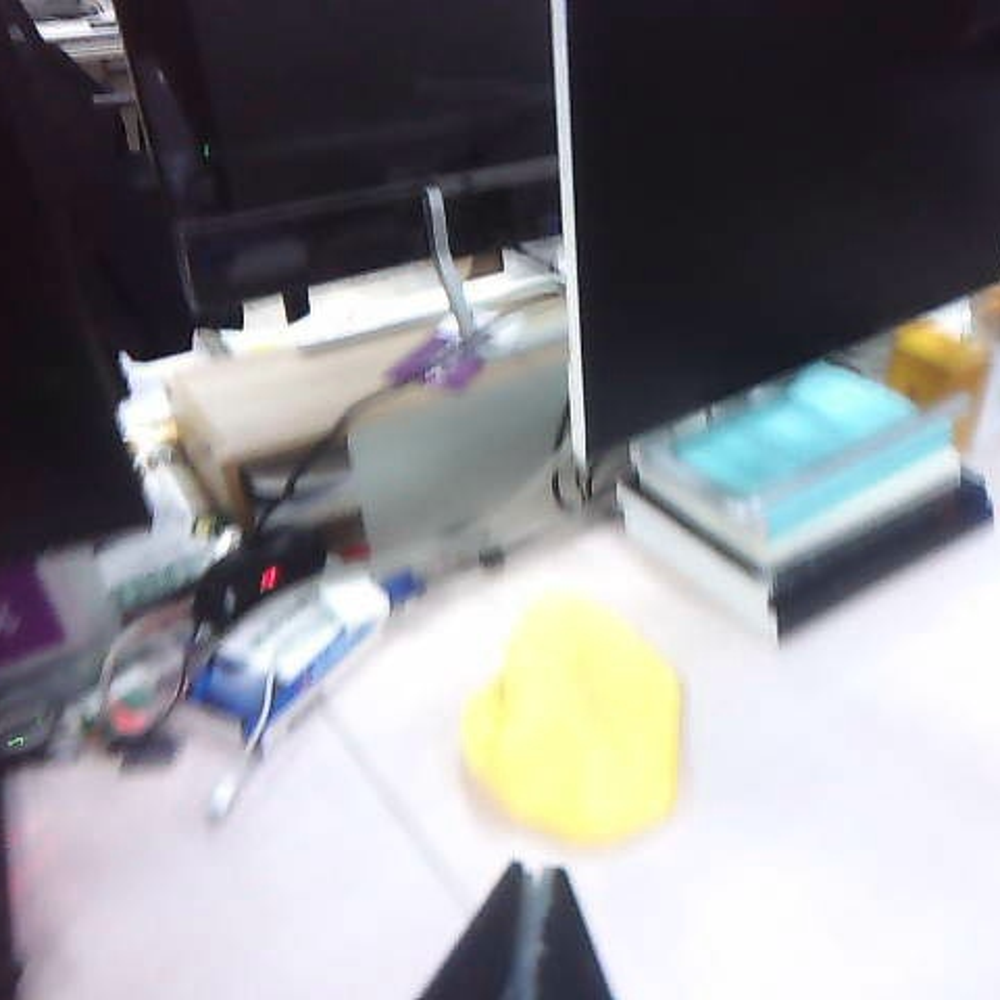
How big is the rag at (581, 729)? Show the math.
Actual size ≈ 15.7 cm
Opposite edges: (496, 675), (677, 790)
Size in the image = √((677 − 496)² + (790 − 675)²) = 214 px
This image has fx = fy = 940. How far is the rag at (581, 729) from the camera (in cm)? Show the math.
Distance = focal length × actual size / size in the image = 940 × 15.7 / 214 = 69.0 cm
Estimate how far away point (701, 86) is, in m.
0.603
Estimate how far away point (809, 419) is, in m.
0.906
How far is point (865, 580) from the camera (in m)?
0.832
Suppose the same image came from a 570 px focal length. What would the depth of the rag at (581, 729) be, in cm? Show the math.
Distance = focal length × actual size / size in the image = 570 × 15.7 / 214 = 41.8 cm
